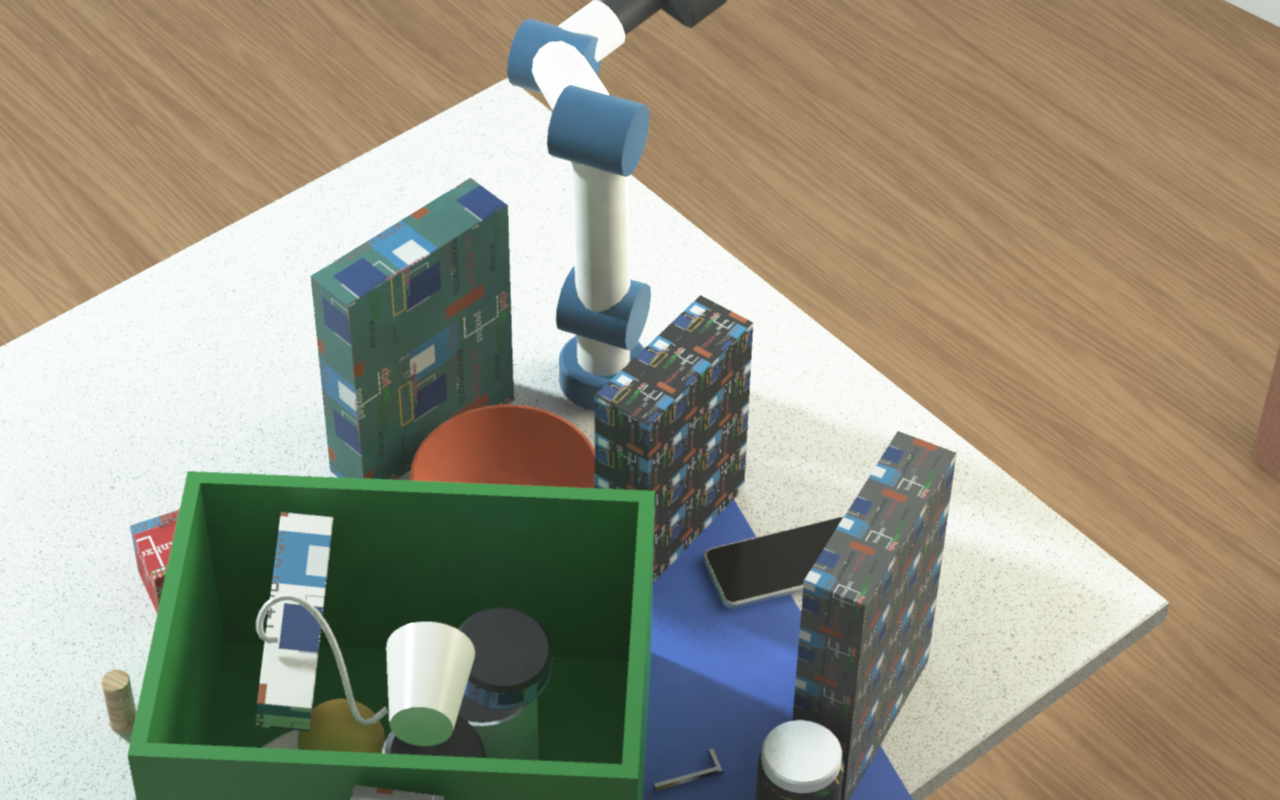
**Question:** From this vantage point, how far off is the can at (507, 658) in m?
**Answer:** Around 2.38 meters.

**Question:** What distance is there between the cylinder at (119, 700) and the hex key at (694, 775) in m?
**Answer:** Around 0.51 meters.

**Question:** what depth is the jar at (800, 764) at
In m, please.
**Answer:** Around 2.31 meters.

